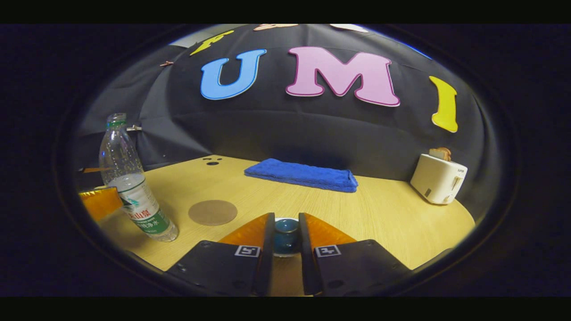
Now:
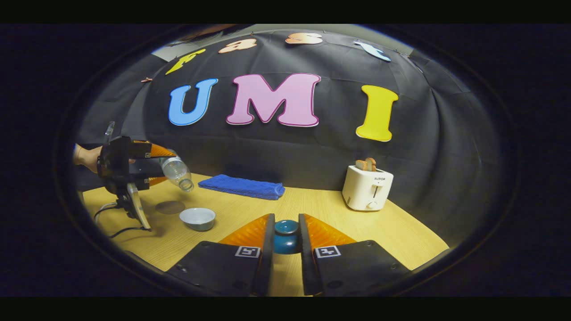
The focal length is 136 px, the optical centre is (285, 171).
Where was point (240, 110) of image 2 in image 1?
[304, 80]
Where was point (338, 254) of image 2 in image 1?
on the gripper
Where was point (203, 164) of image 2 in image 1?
[248, 146]
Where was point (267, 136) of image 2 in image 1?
[340, 113]
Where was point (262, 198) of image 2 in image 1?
[338, 190]
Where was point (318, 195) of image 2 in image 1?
[391, 186]
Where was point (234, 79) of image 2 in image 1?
[290, 49]
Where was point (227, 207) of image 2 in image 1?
[305, 207]
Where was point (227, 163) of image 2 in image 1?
[283, 144]
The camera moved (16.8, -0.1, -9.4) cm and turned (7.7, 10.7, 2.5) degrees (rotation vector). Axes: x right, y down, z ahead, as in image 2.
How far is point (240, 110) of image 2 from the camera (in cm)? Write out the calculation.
Same point in image 1: (304, 80)
Lens distortion: too large to triangulate
Estimated depth: about 48.2 cm
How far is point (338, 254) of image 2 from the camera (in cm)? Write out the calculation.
Same point in image 1: it moves with the camera, so can't triangulate
Estimated depth: about 6.0 cm
